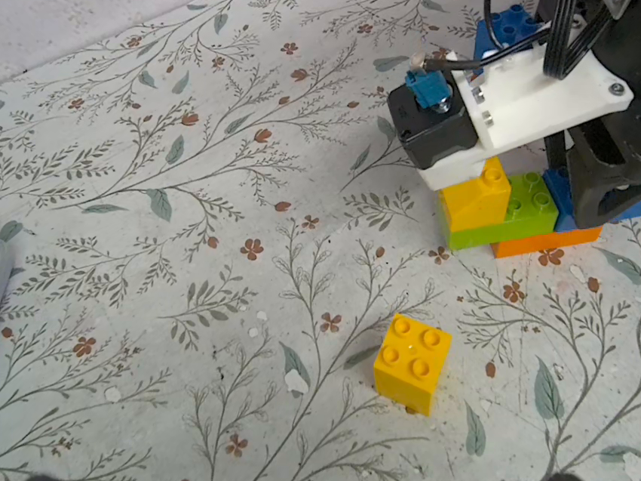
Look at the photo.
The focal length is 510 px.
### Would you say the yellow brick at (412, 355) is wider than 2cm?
Yes

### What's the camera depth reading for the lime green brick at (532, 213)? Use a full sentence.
The distance between the lens and the lime green brick at (532, 213) is 28cm.

